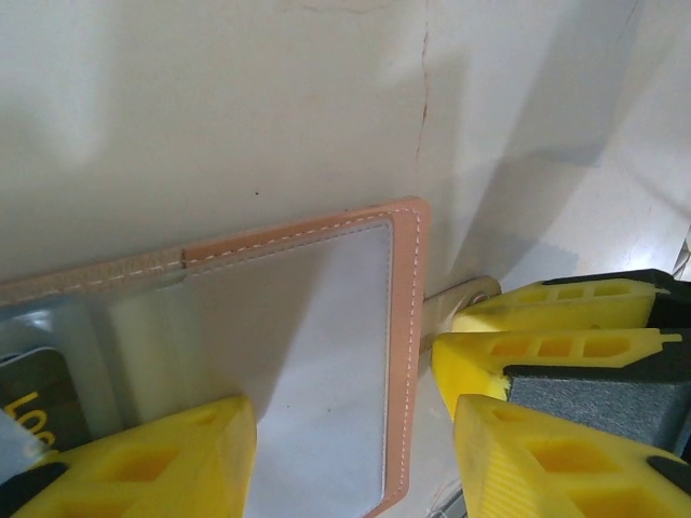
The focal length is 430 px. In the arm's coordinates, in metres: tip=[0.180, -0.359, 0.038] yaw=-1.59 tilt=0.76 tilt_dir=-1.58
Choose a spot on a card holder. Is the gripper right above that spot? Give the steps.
Card holder: at (408, 324)
Spot straight below the gripper: (305, 378)
Offset right in the picture ≈ 0.037 m
Offset up in the picture ≈ -0.001 m
Picture right, in the arm's axes = (cos(yaw), sin(yaw)) = (cos(-1.59), sin(-1.59)) = (-0.019, -1.000)
Picture up, in the arm's axes = (-sin(yaw), cos(yaw)) = (1.000, -0.019)
Move = offset right × picture right + offset up × picture up = 0.037 × (-0.019, -1.000) + (-0.001) × (1.000, -0.019) = (-0.002, -0.037) m
Target = tip + move = (0.180, -0.359) + (-0.002, -0.037) = (0.178, -0.396) m
Distance to move = √((-0.002)² + (-0.037)²) = 0.037 m
Lined up (within 0.02 m)? 0.037 ≥ 0.02, so no
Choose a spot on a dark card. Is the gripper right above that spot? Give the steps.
Dark card: at (27, 405)
Spot straight below the gripper: (305, 378)
Offset right in the picture ≈ -0.050 m
Offset up in the picture ≈ 0.024 m, ignoring height (the point only appears below the landing spot because of the viewpoint)
Picture right, in the arm's axes = (cos(yaw), sin(yaw)) = (cos(-1.59), sin(-1.59)) = (-0.019, -1.000)
Picture up, in the arm's axes = (-sin(yaw), cos(yaw)) = (1.000, -0.019)
Move = offset right × picture right + offset up × picture up = -0.050 × (-0.019, -1.000) + 0.024 × (1.000, -0.019) = (0.025, 0.050) m
Target = tip + move = (0.180, -0.359) + (0.025, 0.050) = (0.205, -0.309) m
Distance to move = √(0.025² + 0.050²) = 0.056 m
Lined up (within 0.02 m)? 0.056 ≥ 0.02, so no
